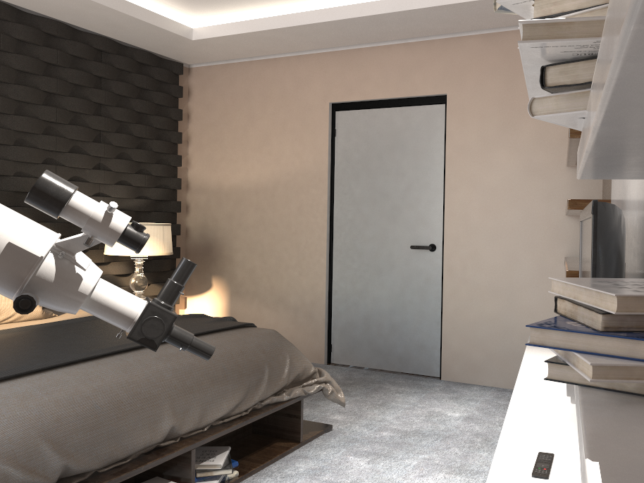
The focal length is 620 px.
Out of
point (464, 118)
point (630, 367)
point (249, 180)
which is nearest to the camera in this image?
point (630, 367)

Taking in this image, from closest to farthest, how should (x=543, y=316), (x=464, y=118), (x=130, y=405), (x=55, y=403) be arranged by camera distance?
(x=55, y=403) < (x=130, y=405) < (x=543, y=316) < (x=464, y=118)

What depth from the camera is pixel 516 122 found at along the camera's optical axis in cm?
415

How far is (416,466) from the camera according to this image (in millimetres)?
2889

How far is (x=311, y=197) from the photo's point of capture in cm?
505

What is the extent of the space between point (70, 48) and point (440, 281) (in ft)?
10.3

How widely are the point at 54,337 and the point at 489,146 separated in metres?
2.94

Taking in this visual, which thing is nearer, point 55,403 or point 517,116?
point 55,403

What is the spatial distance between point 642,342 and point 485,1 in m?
3.44

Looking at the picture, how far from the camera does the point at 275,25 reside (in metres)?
4.43

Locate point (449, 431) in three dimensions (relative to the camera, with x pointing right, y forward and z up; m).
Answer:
(0.69, 3.36, -1.04)

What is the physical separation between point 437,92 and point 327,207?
1.26 meters

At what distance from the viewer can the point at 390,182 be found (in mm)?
4734

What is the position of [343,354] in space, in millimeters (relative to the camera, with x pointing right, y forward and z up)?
(175, 4978, -902)

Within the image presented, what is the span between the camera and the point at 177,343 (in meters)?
0.89

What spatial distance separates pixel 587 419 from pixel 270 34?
14.3 ft

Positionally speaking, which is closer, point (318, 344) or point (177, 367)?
point (177, 367)

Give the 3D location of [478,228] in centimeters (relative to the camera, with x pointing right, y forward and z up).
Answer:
(111, 431, 9)

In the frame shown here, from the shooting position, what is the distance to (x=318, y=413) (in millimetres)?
3722

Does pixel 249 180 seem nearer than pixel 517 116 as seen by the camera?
No

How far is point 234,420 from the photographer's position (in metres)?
2.78

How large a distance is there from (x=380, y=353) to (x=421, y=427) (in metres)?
1.38

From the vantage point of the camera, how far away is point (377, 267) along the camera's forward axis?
4.80m
